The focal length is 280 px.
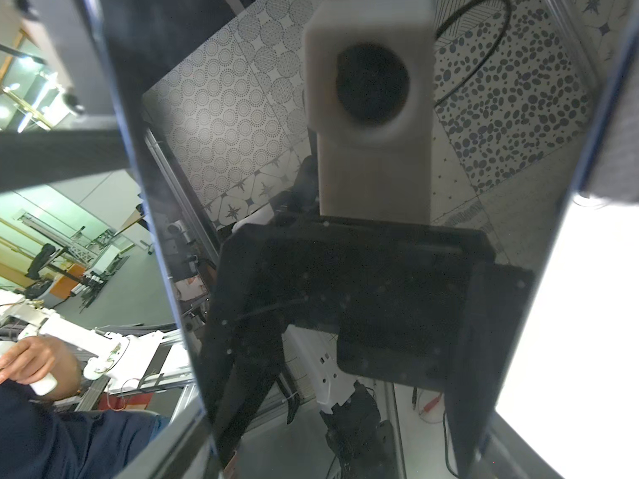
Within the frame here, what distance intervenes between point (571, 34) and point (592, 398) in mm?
361

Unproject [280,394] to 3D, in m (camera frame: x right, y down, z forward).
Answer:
(-0.013, 0.047, 0.095)

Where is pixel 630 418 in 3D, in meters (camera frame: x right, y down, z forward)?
(0.304, 0.162, 0.265)

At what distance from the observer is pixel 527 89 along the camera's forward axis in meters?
0.095

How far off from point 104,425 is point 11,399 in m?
0.217

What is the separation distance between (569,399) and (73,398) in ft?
3.661

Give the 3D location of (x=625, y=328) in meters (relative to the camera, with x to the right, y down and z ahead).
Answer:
(0.344, 0.093, 0.301)

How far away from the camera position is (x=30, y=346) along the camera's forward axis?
2.282ft

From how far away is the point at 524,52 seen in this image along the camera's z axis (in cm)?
9.2

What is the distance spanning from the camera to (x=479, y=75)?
0.315ft

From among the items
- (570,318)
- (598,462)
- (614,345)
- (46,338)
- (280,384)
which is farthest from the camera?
(46,338)

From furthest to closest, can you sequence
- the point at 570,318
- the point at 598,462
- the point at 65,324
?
the point at 65,324, the point at 570,318, the point at 598,462

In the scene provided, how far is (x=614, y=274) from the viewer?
13.12 inches

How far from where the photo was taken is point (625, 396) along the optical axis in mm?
275

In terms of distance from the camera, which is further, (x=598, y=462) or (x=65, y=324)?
(x=65, y=324)

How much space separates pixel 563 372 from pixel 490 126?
35.4cm

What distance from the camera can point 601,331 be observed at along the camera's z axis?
313 millimetres

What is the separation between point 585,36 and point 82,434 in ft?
3.814

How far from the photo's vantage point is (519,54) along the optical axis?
3.63 inches

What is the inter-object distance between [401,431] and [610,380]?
36.1cm

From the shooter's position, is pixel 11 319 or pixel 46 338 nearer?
pixel 11 319

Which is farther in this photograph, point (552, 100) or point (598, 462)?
point (598, 462)

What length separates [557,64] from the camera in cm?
9.1
